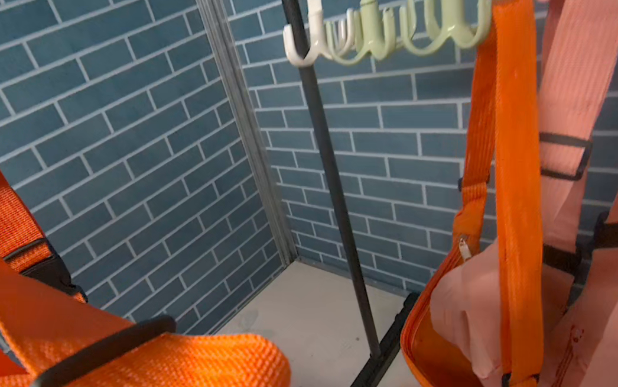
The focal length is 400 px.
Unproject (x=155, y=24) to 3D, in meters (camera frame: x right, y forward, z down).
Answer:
(-0.273, 0.710, -0.273)

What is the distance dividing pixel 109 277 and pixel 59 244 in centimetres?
10.7

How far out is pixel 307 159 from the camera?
0.81 metres

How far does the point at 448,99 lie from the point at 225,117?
0.44m

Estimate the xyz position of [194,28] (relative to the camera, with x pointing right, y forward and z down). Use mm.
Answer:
(-219, 767, -284)

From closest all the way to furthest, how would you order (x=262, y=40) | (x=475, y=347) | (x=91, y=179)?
(x=475, y=347) → (x=91, y=179) → (x=262, y=40)

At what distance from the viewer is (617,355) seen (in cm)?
29.7

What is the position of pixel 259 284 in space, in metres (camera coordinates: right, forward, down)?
(-0.123, 0.962, 0.212)

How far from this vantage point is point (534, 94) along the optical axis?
12.32 inches

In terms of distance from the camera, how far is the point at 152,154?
2.371 feet

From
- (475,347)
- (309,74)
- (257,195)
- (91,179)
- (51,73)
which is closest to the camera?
(475,347)

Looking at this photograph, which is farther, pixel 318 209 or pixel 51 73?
pixel 318 209

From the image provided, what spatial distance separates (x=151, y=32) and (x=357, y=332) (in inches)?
24.36

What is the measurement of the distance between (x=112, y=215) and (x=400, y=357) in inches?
21.51

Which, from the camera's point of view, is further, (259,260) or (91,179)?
(259,260)

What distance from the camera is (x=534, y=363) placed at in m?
0.32

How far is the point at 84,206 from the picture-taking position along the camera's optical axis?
0.63 metres

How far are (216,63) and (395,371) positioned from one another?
24.58 inches

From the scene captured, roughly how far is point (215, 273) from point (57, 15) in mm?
527

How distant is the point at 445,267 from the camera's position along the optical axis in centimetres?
47.5

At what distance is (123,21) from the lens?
0.67 metres

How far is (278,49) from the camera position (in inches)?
28.92
